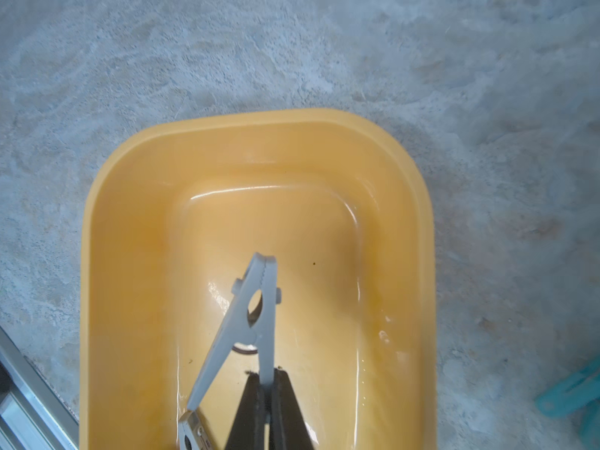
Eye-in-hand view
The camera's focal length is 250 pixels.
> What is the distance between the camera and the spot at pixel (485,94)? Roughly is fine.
From the look of it, the spot at pixel (485,94) is 18 centimeters from the camera.
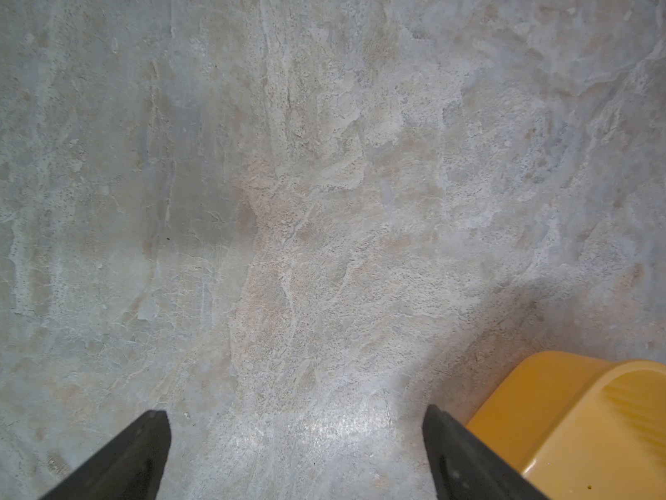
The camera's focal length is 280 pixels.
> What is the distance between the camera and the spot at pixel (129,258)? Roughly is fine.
From the look of it, the spot at pixel (129,258) is 18 centimeters from the camera.
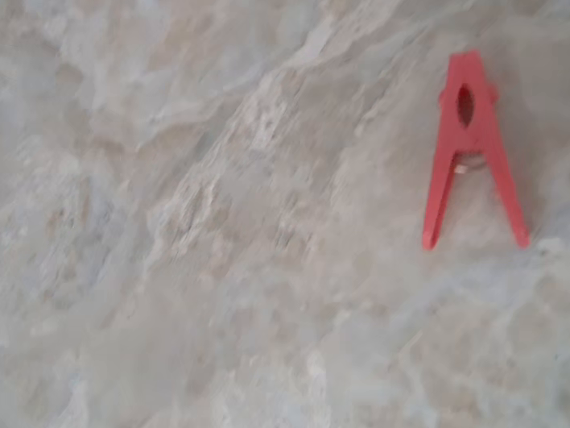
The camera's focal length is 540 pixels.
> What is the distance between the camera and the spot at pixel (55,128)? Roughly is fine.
From the look of it, the spot at pixel (55,128) is 25 centimeters from the camera.
